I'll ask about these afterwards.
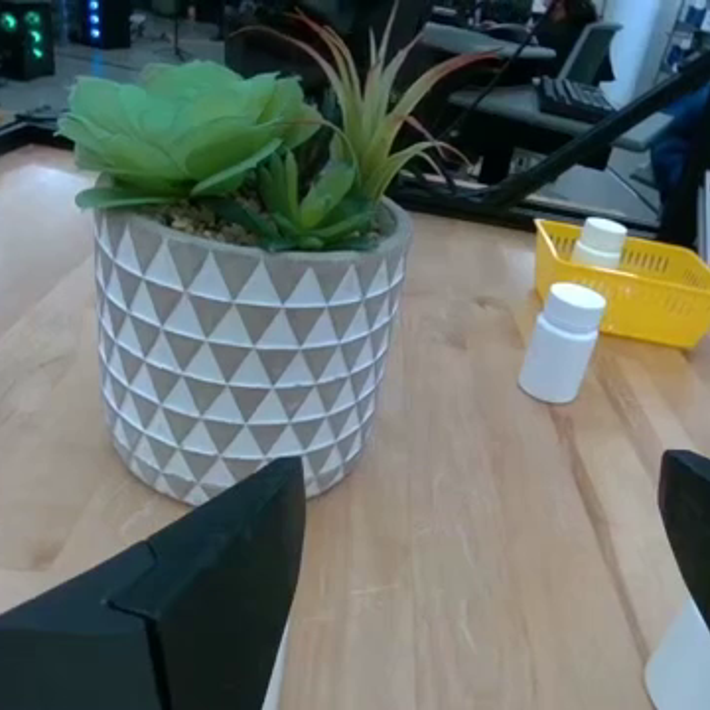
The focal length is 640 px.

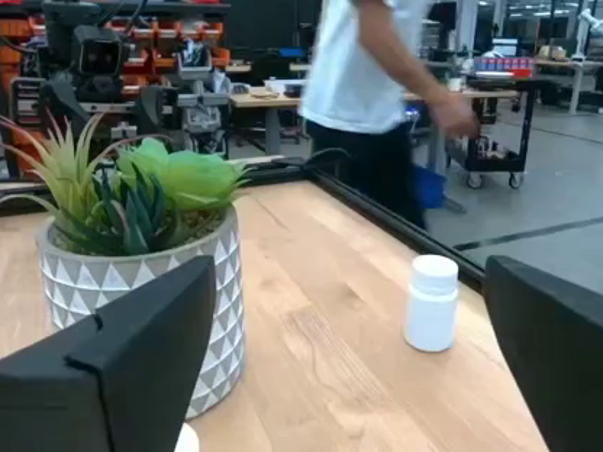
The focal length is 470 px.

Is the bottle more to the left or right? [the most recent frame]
Right
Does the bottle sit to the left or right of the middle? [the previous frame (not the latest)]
Right
